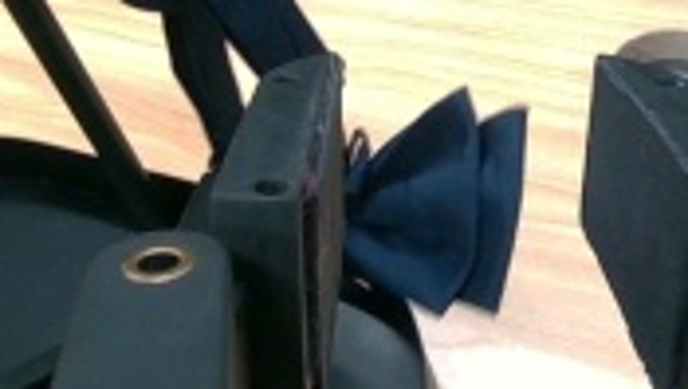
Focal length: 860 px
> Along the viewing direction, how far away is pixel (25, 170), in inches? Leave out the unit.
15.5
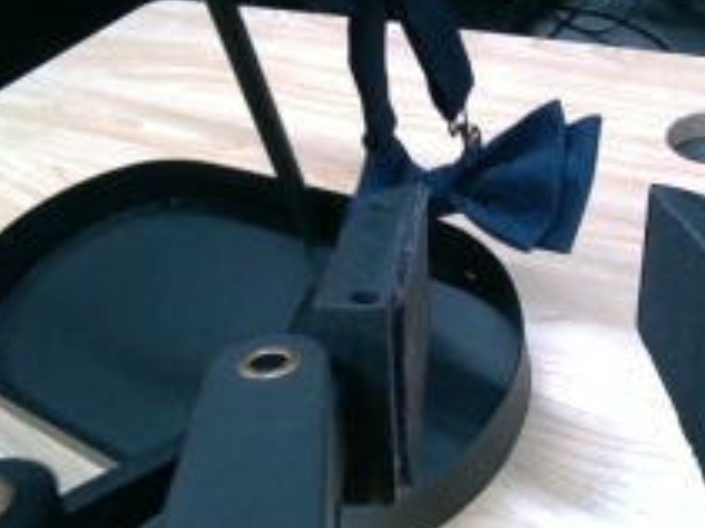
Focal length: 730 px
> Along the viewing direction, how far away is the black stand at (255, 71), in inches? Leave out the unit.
12.4
